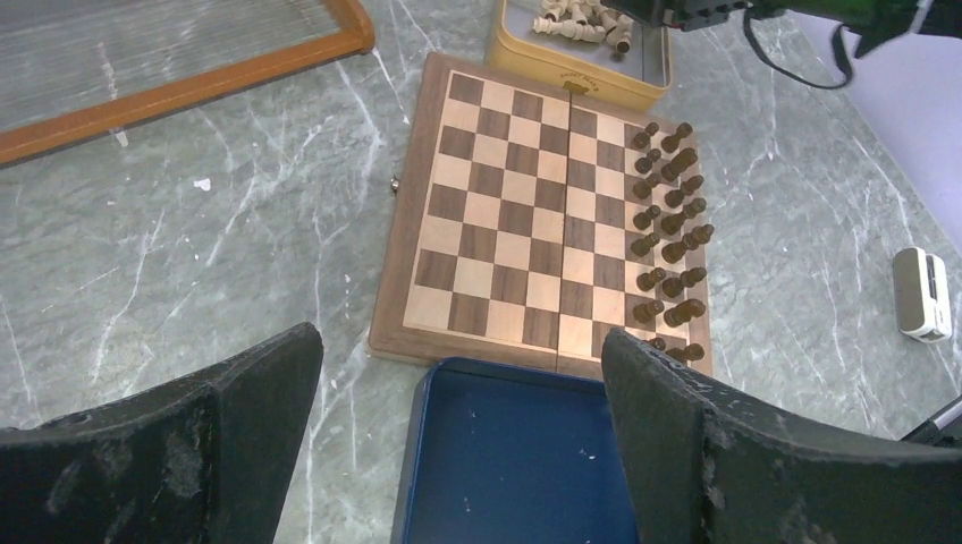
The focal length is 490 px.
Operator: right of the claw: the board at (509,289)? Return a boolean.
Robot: True
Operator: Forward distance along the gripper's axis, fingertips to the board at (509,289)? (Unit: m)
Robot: 0.159
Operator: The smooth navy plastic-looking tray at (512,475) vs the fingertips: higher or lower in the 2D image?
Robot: Lower
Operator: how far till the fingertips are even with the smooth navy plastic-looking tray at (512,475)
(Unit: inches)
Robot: 1.3
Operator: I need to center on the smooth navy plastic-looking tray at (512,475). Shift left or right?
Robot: right
